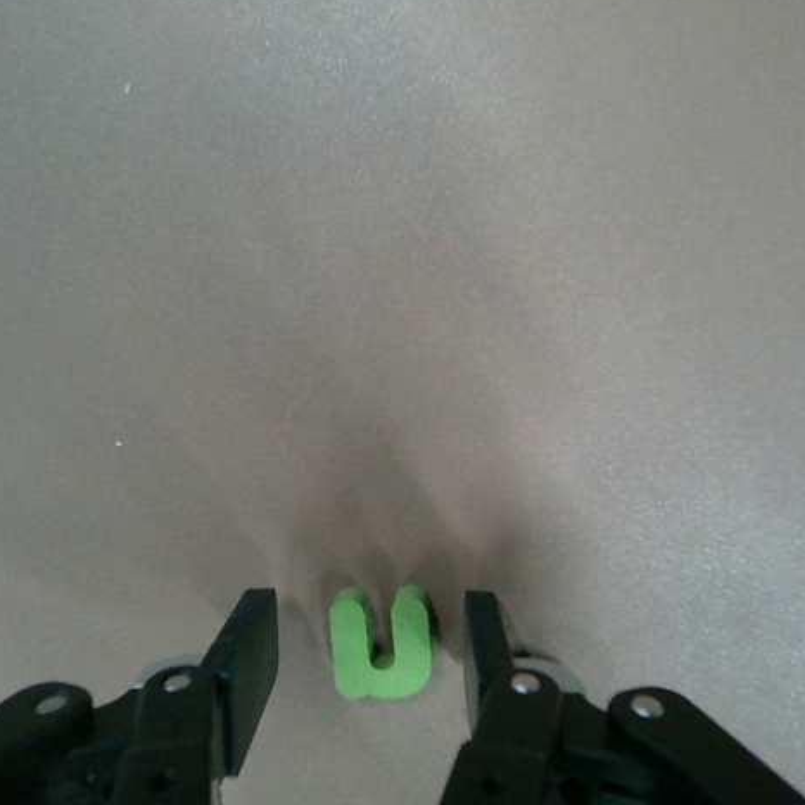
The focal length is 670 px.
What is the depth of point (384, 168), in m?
0.15
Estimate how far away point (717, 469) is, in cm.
15.1
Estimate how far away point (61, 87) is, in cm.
15.8
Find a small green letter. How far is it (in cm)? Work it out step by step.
Position in the image: (367, 671)
Edge pixels: (332, 644), (431, 641)
Span in the image = sqrt((431 - 332)**2 + (644 - 641)**2) = 99 px
Physical span ~ 2.3 cm
Depth = focal length * physical span / span in the image = 670 * 2.3 / 99 = 15.6 cm
